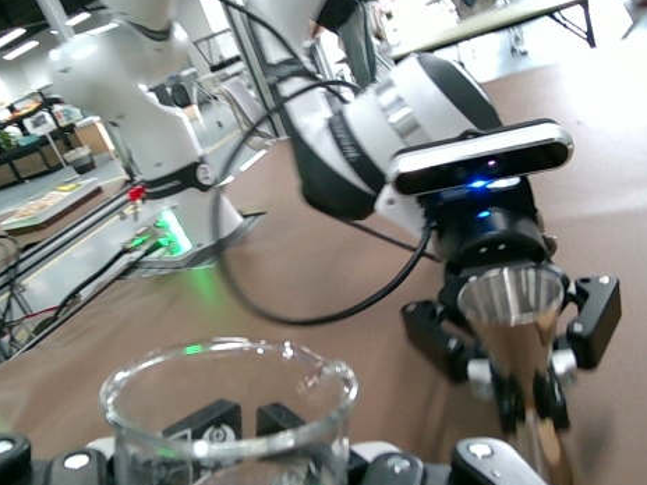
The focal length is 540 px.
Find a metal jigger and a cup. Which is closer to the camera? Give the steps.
Metal jigger: pixel (512, 305), depth ≈ 26.1 cm
Cup: pixel (233, 449), depth ≈ 10.3 cm
Compare the depths: 10.3 < 26.1
Closer to the camera: cup
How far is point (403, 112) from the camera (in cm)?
40.4
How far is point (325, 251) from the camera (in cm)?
75.6
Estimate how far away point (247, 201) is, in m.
1.12
